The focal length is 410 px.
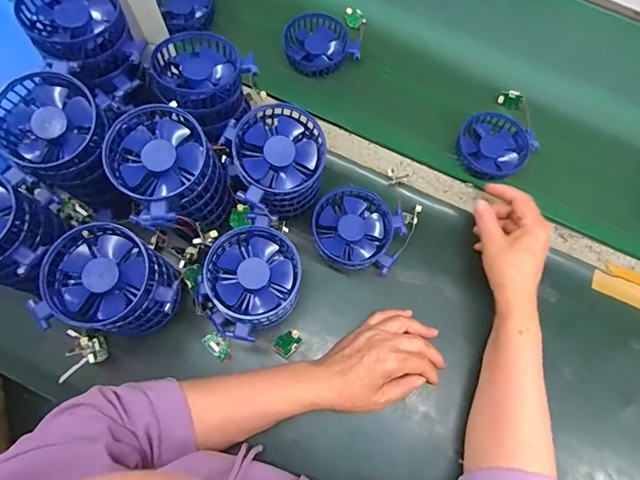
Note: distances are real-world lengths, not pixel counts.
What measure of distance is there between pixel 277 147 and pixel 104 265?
0.195 m

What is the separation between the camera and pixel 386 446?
1.447ft

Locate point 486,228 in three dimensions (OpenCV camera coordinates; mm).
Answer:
(183, -13, 456)

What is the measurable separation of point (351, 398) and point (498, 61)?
2.132 feet

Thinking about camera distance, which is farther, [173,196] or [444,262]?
[444,262]

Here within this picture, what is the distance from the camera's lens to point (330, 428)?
0.444 meters

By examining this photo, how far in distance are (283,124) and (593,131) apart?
455 millimetres

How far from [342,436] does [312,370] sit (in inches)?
3.29

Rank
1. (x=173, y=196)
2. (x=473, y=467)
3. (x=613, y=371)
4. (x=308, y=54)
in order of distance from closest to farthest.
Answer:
1. (x=173, y=196)
2. (x=473, y=467)
3. (x=613, y=371)
4. (x=308, y=54)

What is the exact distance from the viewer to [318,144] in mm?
420

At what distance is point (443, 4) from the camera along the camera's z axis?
705mm

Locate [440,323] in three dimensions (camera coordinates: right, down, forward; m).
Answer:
(0.140, 0.097, 0.484)

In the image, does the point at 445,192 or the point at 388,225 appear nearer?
the point at 388,225

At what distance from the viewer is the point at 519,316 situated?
1.356ft

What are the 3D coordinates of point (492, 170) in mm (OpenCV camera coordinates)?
(220, -89, 527)

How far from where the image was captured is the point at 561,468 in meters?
0.445

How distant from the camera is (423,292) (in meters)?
0.494

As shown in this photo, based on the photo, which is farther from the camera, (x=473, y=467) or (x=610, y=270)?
(x=610, y=270)

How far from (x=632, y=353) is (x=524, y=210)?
0.710 ft

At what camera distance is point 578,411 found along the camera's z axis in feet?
1.500

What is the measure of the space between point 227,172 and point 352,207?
5.74 inches

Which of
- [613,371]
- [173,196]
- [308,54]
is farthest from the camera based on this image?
[308,54]

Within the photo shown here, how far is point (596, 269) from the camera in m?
0.501
